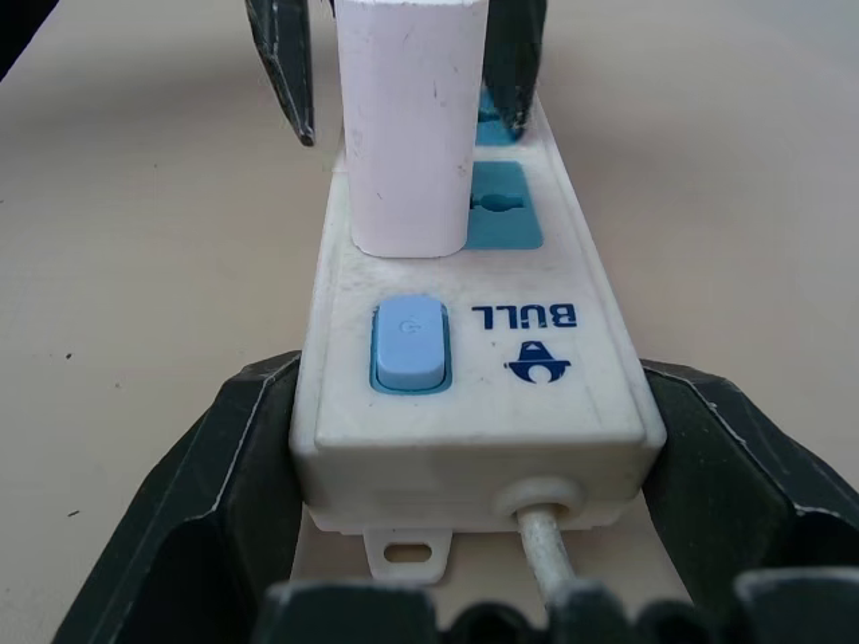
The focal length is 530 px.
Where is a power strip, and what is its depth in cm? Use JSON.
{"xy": [544, 416], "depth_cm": 7.9}
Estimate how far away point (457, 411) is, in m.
0.079
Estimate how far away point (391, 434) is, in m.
0.076
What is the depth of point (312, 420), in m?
0.079
